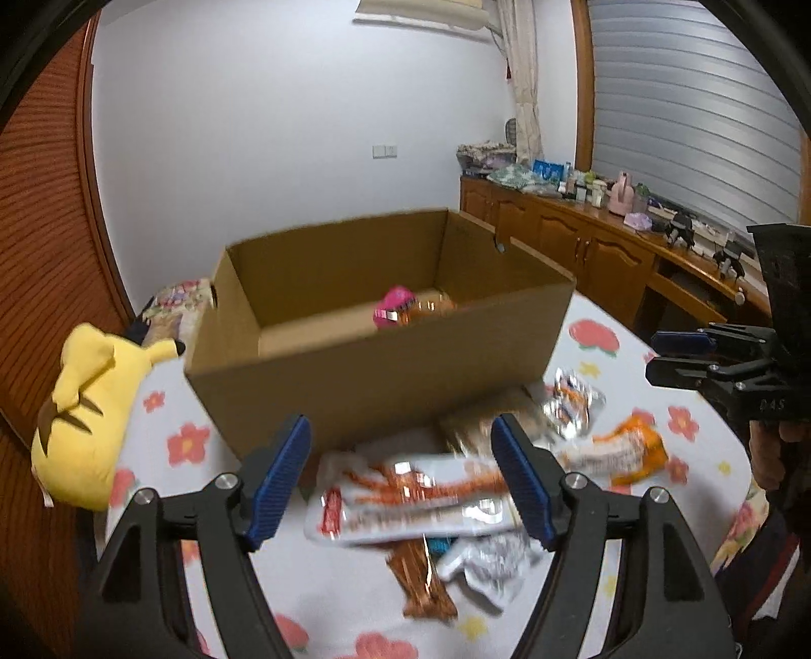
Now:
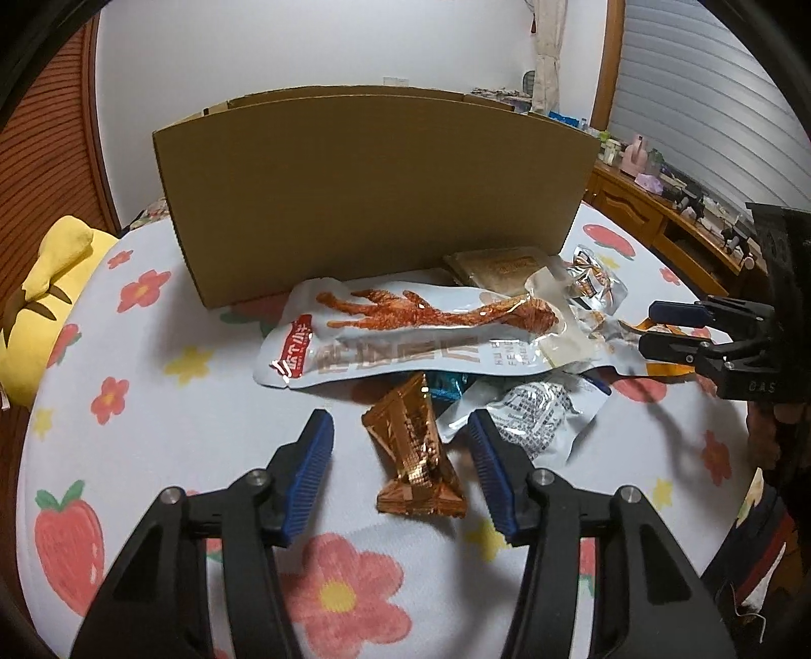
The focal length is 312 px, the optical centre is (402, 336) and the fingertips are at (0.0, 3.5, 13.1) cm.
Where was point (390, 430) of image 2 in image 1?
[405, 574]
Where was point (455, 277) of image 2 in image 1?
[447, 440]
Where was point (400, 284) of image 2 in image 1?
[404, 456]
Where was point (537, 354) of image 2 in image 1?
[506, 514]
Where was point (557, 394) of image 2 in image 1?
[520, 541]
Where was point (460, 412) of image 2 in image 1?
[450, 559]
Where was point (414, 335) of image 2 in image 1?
[416, 506]
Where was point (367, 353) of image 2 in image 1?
[384, 519]
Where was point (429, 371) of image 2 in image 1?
[428, 533]
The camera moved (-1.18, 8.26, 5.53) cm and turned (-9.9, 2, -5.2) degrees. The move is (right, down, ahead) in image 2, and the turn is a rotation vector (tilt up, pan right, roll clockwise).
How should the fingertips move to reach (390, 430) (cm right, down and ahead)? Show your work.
Same point in image 1: (405, 574)
Lens distortion: too large to triangulate
Depth by eye ~ 12.4 cm
Right of the camera ~ -0.5 cm
Down from the camera ~ 3.9 cm
Offset = (right, down, depth) - fingertips = (-0.5, 3.9, 12.4) - (0.0, 3.5, 13.1) = (-0.5, 0.4, -0.7) cm
Is that point where the fingertips would close? yes
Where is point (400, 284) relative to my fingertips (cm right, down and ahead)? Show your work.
Same point in image 1: (404, 456)
Lens distortion: too large to triangulate
Depth by eye ~ 18.0 cm
Right of the camera = (x - centre x) * depth / focal length = (400 - 402) * 18.0 / 312 = -0.1 cm
Down from the camera = (y - centre y) * depth / focal length = (284 - 336) * 18.0 / 312 = -3.0 cm
Offset = (right, down, depth) - fingertips = (-0.1, -3.0, 18.0) - (0.0, 3.5, 13.1) = (-0.1, -6.5, 4.9) cm
Is that point where the fingertips would close? no
